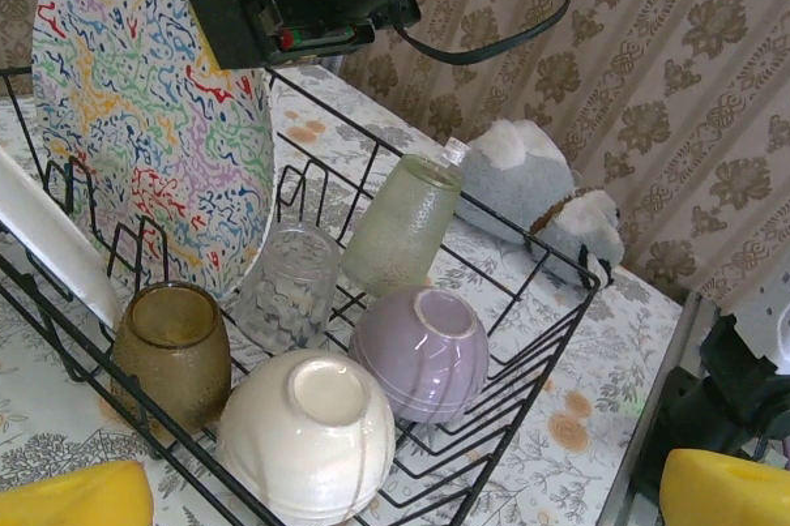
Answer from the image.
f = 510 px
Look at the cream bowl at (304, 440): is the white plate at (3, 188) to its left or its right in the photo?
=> Left
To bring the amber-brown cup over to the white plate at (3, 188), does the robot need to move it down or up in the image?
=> Up
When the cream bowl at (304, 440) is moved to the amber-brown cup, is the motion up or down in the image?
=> Up
